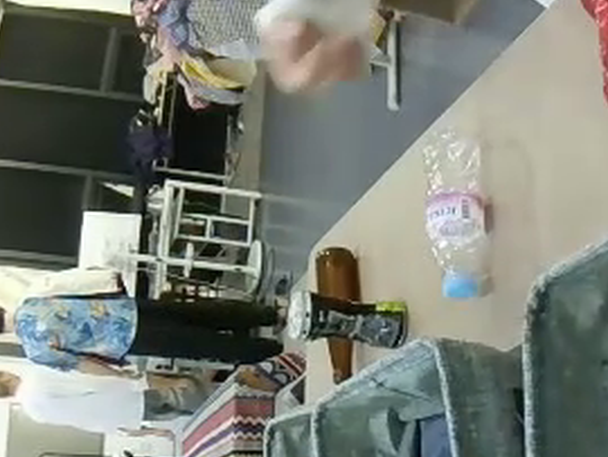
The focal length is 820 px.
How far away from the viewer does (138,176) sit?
587.5 cm

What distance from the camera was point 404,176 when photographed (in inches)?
39.10

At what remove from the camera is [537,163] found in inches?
27.37

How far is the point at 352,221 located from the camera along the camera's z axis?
1157mm

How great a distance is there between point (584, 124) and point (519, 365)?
202 mm

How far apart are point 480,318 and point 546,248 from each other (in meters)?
0.121

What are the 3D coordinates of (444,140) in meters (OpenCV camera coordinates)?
(0.152, -0.098, 0.881)

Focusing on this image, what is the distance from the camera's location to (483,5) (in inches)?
102.89

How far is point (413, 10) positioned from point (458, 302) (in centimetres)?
203.4

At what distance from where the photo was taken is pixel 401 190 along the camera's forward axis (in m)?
0.997

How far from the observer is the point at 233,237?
554.6 centimetres

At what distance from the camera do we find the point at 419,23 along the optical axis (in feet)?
10.202

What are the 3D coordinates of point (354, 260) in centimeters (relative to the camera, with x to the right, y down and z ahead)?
(6.9, 4.3, 112.1)

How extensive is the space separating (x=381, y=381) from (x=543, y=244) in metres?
0.185

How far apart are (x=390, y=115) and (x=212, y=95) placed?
2.564 feet

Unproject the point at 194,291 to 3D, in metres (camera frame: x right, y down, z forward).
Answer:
(-0.719, 0.401, 5.310)

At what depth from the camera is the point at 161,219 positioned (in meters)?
5.491

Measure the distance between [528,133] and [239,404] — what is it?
1860mm
